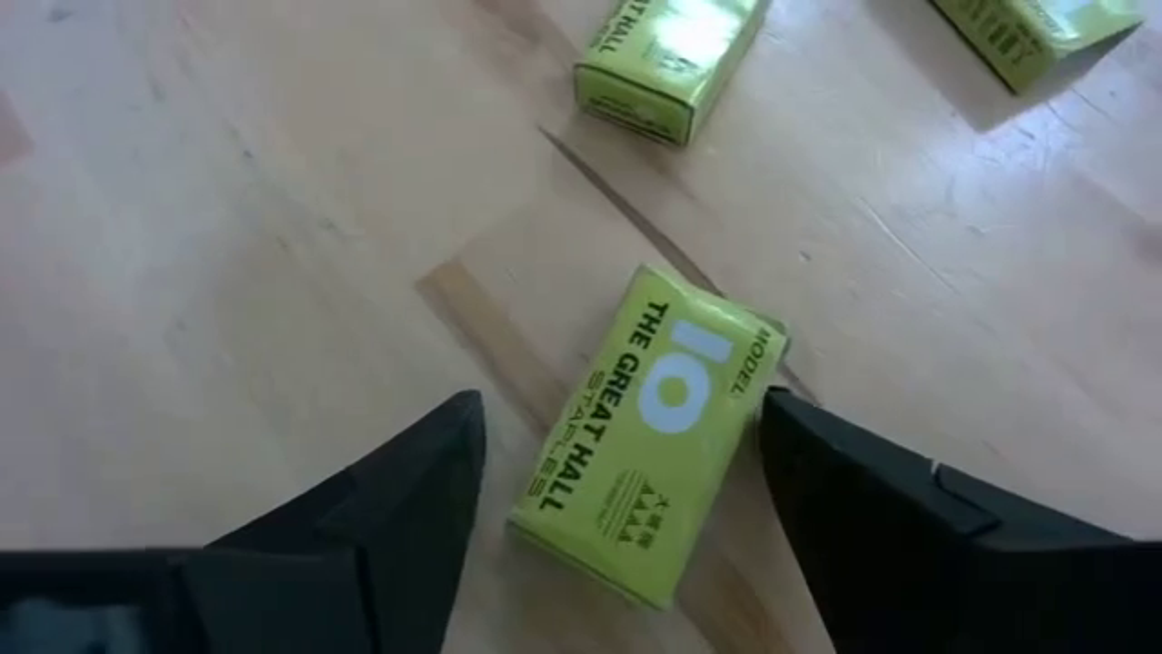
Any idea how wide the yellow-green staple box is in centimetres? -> Probably around 2.6 cm.
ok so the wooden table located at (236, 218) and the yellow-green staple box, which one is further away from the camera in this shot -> The wooden table.
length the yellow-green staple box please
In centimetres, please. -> Somewhere around 4.6 cm.
